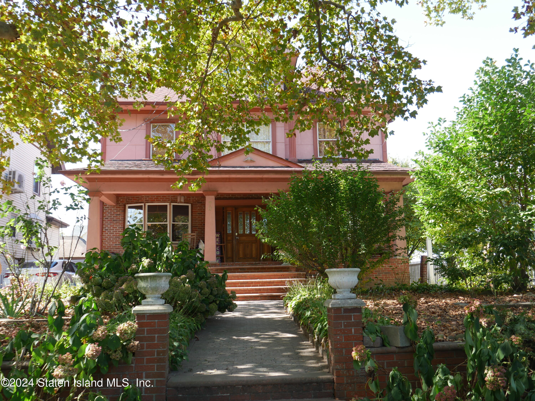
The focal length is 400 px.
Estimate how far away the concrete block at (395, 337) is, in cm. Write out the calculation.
Endpoints: (380, 326), (410, 345)
Real size ≈ 41.4 cm
Apparent size = √((410 − 380)² + (345 − 326)²) = 36 px
Distance = focal length × real size / apparent size = 400 × 41.4 / 36 = 460.0 cm
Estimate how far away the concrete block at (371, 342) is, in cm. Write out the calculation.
Endpoints: (362, 341), (383, 341)
Real size ≈ 23.2 cm
Apparent size = 383 − 362 = 21 px
Distance = focal length × real size / apparent size = 400 × 23.2 / 21 = 441.9 cm
